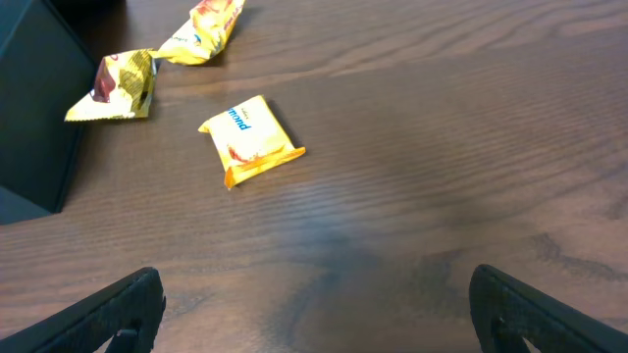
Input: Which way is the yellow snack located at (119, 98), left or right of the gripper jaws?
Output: left
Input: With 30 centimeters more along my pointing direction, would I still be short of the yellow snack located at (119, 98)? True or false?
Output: false
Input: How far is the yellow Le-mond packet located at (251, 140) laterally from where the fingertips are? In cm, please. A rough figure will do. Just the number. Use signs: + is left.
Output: 4
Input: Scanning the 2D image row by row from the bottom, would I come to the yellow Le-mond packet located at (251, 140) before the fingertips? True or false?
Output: false
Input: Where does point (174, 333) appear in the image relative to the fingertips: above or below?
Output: below
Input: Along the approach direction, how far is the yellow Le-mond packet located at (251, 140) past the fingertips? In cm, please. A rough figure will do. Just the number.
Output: 15
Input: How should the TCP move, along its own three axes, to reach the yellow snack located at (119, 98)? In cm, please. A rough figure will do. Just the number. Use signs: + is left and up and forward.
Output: (16, 2, 19)
